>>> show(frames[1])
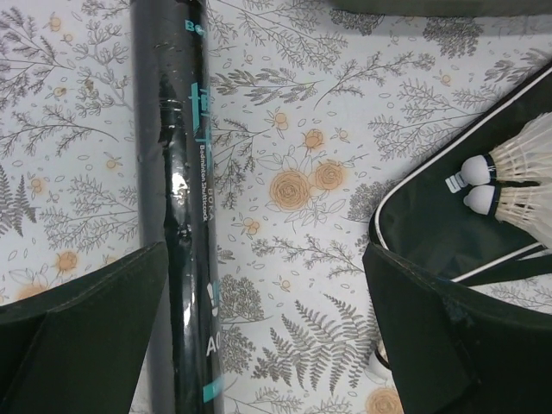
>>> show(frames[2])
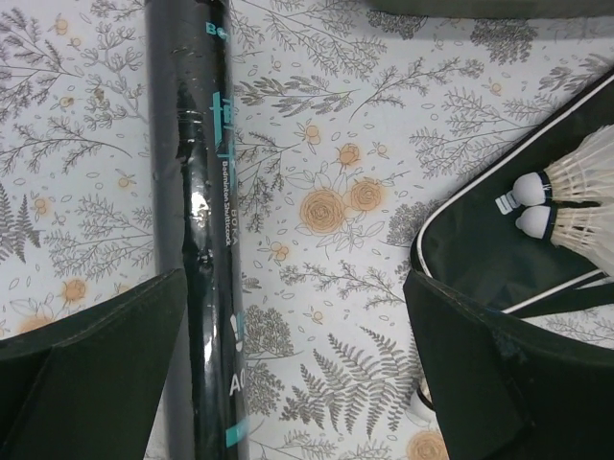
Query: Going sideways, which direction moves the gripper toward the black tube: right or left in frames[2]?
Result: left
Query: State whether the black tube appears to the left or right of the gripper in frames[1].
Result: left
